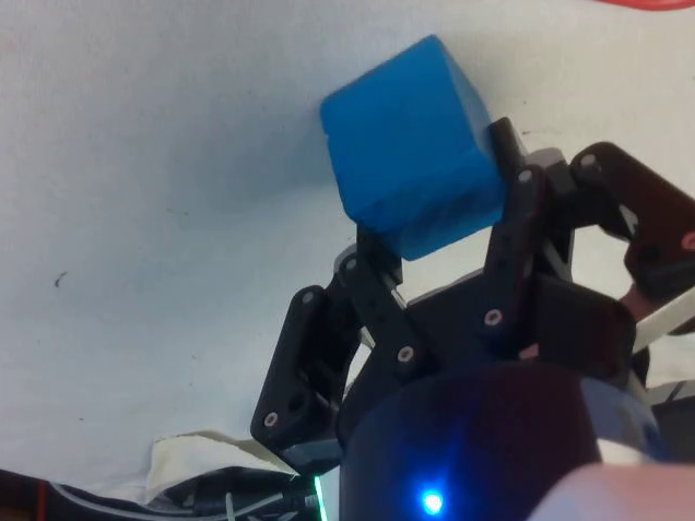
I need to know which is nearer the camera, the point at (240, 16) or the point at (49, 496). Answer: The point at (240, 16)
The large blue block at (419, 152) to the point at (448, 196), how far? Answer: 0.7 inches
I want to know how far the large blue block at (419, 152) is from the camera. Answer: 8.1 inches
